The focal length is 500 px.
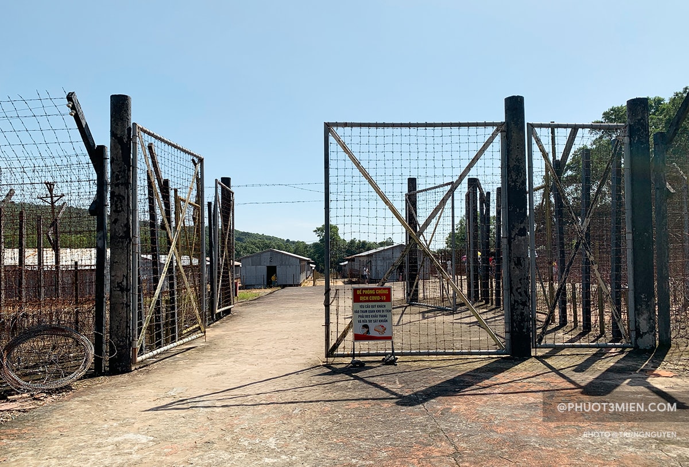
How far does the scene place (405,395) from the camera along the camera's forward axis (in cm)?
561

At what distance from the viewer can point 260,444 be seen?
4219 millimetres

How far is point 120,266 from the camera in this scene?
7.26m

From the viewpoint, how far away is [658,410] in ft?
15.9

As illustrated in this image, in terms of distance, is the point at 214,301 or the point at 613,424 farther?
the point at 214,301

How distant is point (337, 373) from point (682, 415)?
12.9ft

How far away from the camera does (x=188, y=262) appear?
46.5 ft

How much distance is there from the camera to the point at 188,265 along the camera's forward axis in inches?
428

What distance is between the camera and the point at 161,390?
6.06 m

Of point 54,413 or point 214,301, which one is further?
point 214,301

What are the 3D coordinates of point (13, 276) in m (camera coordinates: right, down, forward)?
(-8.41, 1.08, 12.61)

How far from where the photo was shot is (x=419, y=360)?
7.54m

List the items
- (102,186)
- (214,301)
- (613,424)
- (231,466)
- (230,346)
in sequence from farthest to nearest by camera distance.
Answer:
(214,301) > (230,346) > (102,186) > (613,424) > (231,466)

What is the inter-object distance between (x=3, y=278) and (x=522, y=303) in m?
10.8

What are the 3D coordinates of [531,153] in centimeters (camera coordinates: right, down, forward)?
(290, -124, 768)

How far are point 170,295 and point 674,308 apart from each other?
1033 cm

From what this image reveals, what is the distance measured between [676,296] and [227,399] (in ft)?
31.5

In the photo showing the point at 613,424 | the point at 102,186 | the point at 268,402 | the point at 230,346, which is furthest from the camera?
the point at 230,346

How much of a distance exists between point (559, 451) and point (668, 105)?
1946 inches

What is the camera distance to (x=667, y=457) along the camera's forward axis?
374 cm

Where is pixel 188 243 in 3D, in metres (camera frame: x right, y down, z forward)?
(-3.26, 0.22, 10.39)

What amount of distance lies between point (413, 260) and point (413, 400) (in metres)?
12.3

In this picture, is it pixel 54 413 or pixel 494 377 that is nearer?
pixel 54 413
